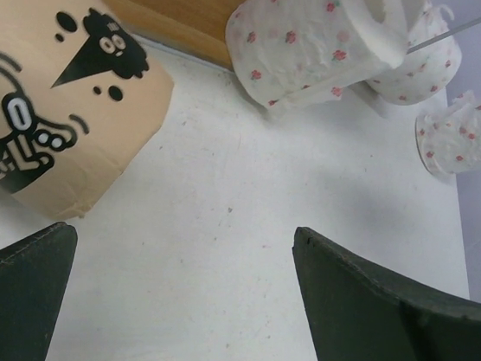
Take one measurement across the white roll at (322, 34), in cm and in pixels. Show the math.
Physical size ≈ 15.0 cm
Edges: (231, 56), (404, 15)
Size in pixels = √((404 - 231)² + (56 - 15)²) = 178 px
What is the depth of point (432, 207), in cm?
61.1
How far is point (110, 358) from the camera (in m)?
0.251
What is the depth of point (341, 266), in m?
0.100
